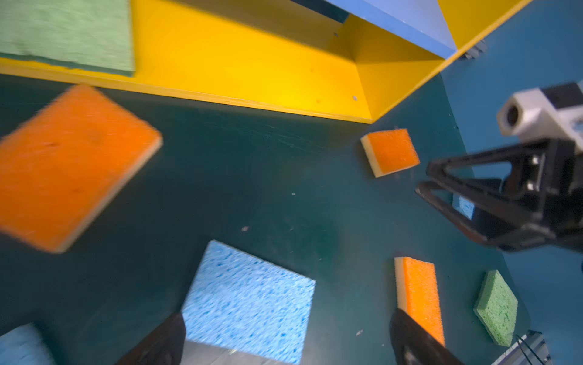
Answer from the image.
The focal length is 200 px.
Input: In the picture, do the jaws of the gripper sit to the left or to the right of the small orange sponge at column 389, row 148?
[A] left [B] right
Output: A
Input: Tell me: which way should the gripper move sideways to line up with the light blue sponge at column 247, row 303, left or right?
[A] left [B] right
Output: A
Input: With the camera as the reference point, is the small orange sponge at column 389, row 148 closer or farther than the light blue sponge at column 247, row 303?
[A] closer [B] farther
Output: B
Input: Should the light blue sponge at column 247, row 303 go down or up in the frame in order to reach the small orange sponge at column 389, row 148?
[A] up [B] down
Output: A
